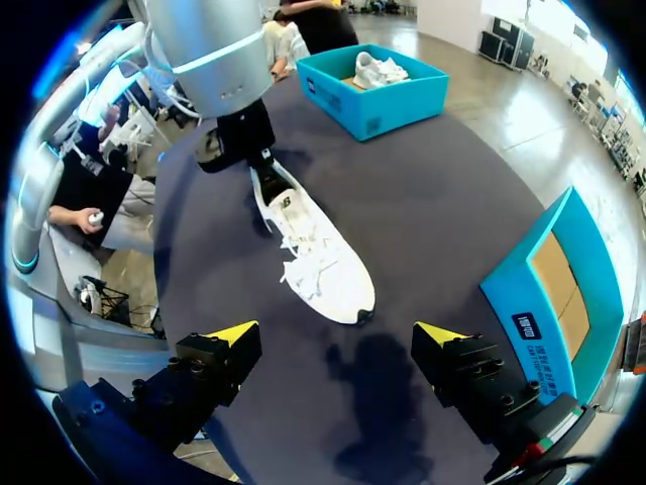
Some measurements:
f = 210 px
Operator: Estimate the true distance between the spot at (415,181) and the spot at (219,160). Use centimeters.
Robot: 36.8 cm.
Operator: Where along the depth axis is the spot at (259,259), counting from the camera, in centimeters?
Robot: 39.2 cm.
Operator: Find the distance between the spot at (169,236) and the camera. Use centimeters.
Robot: 45.2 cm.
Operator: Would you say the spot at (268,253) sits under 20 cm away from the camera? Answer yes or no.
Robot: No.
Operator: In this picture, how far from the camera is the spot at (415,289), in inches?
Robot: 13.3 in.
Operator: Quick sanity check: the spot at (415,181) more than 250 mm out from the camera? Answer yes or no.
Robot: Yes.
